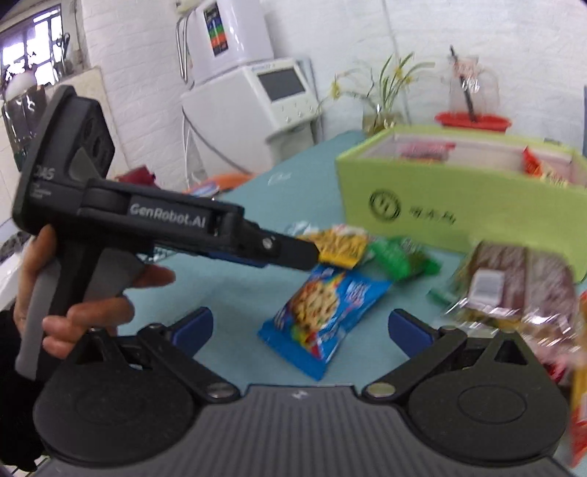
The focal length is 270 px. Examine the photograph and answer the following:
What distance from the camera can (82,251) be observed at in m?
0.12

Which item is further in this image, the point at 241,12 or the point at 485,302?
the point at 241,12

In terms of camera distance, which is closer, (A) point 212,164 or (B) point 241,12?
(B) point 241,12

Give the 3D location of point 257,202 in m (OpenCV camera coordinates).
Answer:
(-0.078, -0.070, 0.457)

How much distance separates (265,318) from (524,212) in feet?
0.79

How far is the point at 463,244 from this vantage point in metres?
0.23

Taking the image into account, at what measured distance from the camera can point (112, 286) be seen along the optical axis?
0.460ft

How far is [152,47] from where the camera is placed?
2.428 ft

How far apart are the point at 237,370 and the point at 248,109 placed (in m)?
0.69

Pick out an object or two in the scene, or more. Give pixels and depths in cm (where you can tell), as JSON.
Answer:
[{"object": "red basin", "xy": [473, 121]}, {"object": "white machine", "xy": [272, 99], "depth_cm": 66.7}, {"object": "yellow packet", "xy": [341, 246], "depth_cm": 23.7}, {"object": "plant", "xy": [382, 110], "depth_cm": 58.0}, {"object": "clear-wrapped brown packet", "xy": [514, 290]}, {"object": "lime-green box", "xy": [459, 217], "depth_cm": 21.6}]

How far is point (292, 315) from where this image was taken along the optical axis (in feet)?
0.66

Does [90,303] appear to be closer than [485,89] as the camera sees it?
Yes

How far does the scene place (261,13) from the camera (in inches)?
24.01

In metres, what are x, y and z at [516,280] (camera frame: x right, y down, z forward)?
(0.132, 0.023, 0.130)

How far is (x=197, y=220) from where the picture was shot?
11.5 centimetres

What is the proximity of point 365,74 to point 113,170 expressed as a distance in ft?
2.95

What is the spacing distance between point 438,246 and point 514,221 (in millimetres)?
84

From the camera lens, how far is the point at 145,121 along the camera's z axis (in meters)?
0.84
